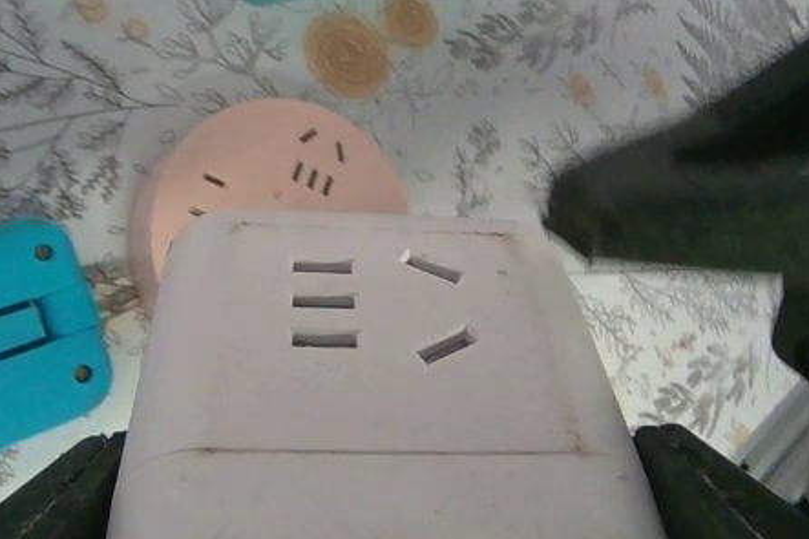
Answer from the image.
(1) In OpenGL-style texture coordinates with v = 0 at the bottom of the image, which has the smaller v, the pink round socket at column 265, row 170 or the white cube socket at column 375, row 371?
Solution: the white cube socket
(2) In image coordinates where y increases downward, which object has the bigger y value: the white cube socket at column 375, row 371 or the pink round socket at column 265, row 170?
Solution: the white cube socket
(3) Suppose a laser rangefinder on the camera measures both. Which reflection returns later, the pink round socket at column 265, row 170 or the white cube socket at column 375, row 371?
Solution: the pink round socket
